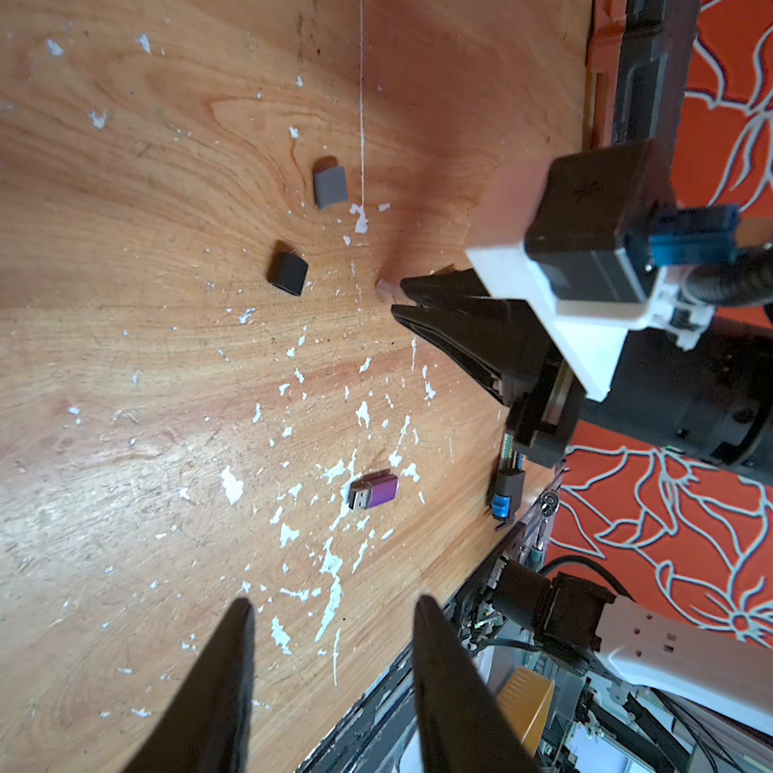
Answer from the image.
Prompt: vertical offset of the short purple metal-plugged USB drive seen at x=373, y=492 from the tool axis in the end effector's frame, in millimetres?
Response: down: 105 mm

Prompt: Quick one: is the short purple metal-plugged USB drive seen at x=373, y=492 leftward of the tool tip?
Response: no

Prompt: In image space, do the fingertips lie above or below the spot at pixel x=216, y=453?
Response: below

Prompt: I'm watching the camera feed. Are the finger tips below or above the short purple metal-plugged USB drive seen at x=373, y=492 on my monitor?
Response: below

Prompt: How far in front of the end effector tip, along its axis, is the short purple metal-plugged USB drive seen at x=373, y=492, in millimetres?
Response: 158 mm

